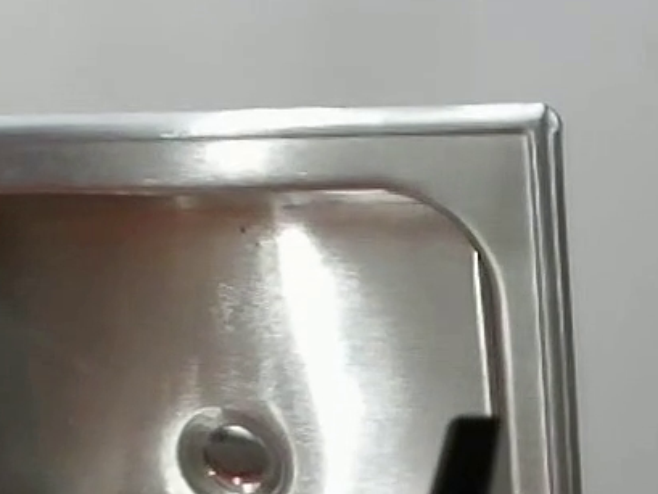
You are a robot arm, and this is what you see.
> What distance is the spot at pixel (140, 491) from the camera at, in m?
The depth is 0.733 m.
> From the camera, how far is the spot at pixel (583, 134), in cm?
The depth is 46.5 cm.
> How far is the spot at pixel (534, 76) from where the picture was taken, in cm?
Roughly 46.8 cm.
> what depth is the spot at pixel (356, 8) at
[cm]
Close to 49.4 cm.
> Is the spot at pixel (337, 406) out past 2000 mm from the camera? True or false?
False.
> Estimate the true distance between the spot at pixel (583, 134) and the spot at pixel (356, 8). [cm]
Straight line: 10.6 cm.
